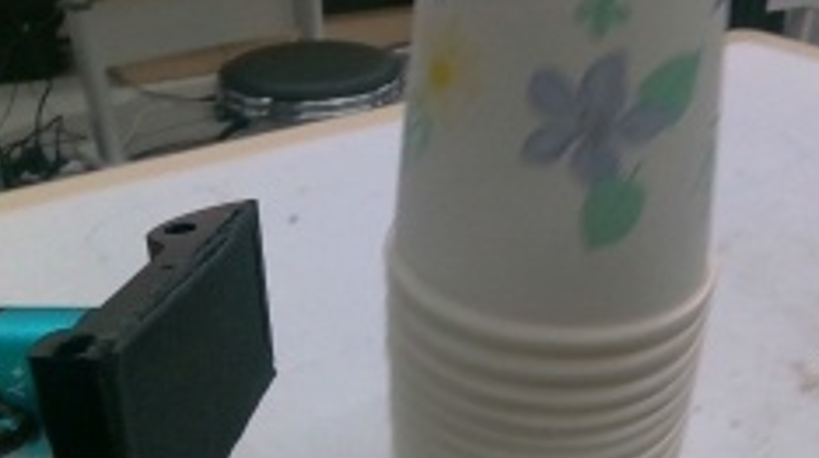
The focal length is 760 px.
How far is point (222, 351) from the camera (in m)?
0.089
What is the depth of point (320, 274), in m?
0.352
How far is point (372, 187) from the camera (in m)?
0.434
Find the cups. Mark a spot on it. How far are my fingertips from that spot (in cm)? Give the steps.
Where the fingertips would meet: at (556, 278), depth ≈ 11.2 cm
Cups: at (558, 253), depth ≈ 13.4 cm
Ahead = object depth − fingertip depth = 13.4 − 11.2 = 2.2 cm
Right of the fingertips ≈ 0.2 cm
Down from the fingertips ≈ -0.3 cm
Distance = √(ahead² + right² + down²) = √(2.2² + 0.2² + (-0.3)²) = 2.2 cm
